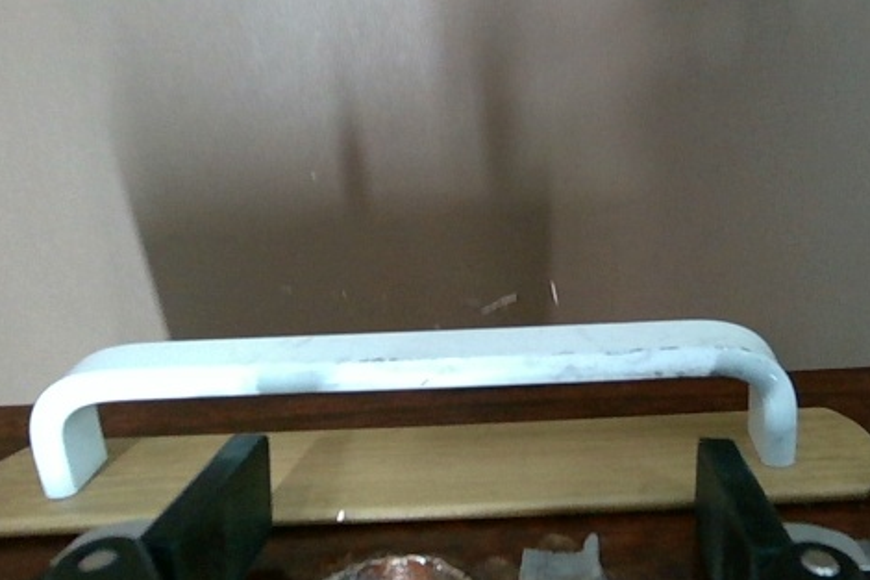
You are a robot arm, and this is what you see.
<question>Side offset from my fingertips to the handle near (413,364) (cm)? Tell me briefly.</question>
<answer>About 1.5 cm left.</answer>
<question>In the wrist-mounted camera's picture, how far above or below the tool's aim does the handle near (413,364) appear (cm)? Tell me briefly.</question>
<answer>Nudge it 2.3 cm up.</answer>
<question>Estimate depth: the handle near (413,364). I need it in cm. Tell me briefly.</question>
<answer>That's 15.8 cm.</answer>
